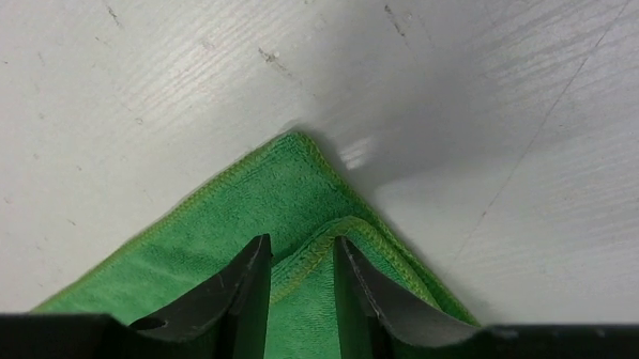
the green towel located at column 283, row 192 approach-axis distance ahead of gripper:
3.1cm.
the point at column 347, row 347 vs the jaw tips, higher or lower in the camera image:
Lower.
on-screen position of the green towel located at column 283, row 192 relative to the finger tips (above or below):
Above.
